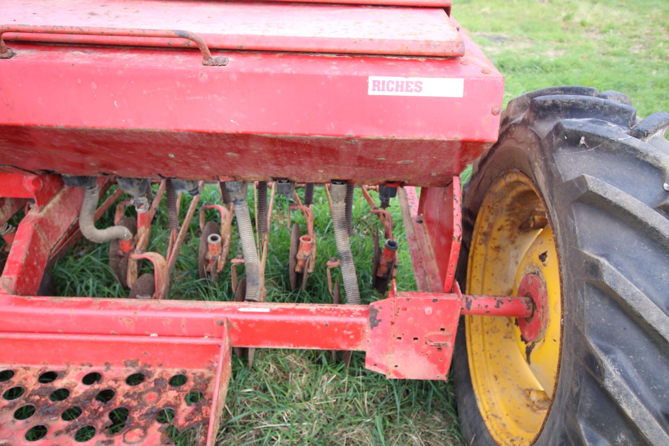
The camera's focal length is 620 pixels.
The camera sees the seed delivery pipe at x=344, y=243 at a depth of 2.3 meters.
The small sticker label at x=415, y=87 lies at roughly 1.6 meters from the camera.
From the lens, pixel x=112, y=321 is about 1.9 meters away.
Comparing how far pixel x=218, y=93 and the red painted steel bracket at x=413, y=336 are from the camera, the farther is the red painted steel bracket at x=413, y=336.
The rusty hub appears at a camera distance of 1.9 meters.
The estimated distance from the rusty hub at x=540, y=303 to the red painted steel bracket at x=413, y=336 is 0.4 meters.
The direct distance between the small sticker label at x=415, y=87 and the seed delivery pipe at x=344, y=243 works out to 0.9 meters.
